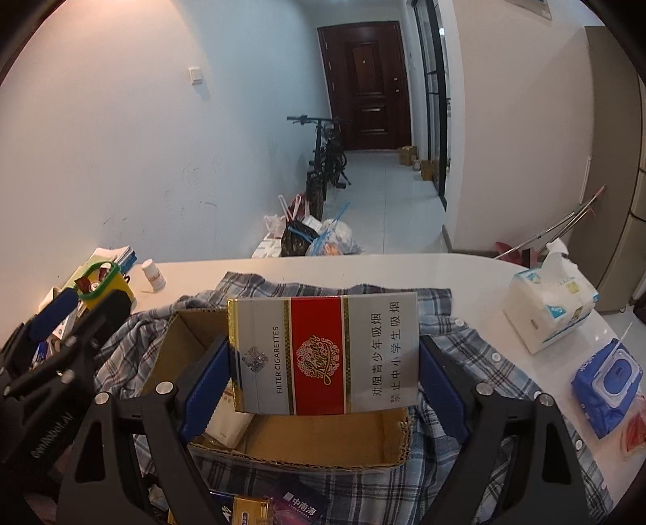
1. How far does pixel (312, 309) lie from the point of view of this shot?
0.104 metres
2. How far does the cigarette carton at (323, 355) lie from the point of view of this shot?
0.100 metres
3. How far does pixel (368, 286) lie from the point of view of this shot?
0.336 metres
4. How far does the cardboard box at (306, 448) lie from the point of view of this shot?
0.188 metres
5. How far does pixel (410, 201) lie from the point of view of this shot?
2.106 metres
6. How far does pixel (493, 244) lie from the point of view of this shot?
1.289 metres
